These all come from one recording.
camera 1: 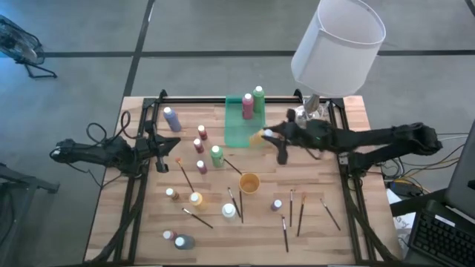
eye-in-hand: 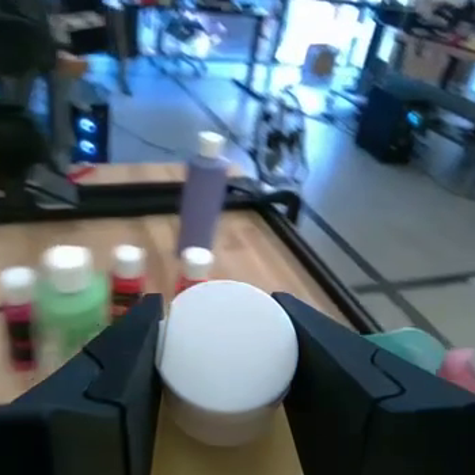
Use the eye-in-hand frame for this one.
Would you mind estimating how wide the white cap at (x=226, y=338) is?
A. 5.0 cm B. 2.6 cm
B. 2.6 cm
